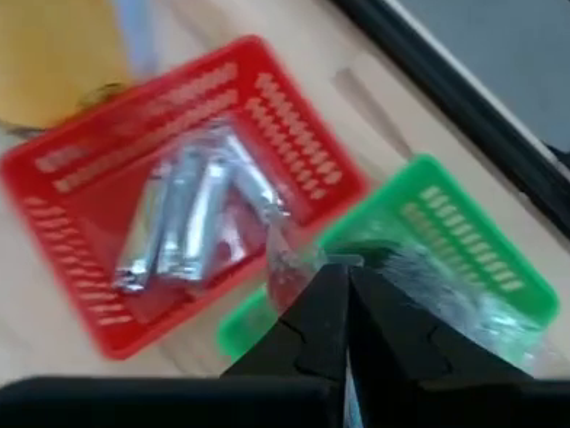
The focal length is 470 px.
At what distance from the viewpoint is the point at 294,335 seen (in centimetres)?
7.0

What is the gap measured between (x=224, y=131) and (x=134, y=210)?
2.91 inches

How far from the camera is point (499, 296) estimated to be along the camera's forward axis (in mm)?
274

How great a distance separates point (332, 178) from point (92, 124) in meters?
0.13

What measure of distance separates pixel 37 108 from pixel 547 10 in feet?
5.86

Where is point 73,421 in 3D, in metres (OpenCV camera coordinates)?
(-0.016, 0.016, 0.037)

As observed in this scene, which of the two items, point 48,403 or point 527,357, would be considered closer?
point 48,403

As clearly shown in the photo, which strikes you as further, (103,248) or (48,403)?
(103,248)

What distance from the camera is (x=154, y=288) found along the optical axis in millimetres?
270

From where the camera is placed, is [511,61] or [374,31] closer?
[374,31]

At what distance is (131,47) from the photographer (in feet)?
0.75

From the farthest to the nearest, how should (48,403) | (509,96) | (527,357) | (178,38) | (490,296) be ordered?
(509,96), (178,38), (490,296), (527,357), (48,403)

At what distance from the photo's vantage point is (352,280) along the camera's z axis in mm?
94

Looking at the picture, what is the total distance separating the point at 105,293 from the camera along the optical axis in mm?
244

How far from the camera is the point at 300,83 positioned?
0.33 m

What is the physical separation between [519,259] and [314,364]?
0.749ft

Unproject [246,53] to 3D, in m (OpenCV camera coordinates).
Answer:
(-0.022, -0.092, 0.270)

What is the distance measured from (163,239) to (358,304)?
19.7 cm

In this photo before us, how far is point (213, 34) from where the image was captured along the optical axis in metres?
0.33

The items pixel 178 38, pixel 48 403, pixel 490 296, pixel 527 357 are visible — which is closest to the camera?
pixel 48 403

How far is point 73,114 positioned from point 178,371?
5.78 inches

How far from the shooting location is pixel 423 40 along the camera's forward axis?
331 mm

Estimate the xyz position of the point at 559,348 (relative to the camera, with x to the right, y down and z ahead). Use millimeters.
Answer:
(179, 88, 303)
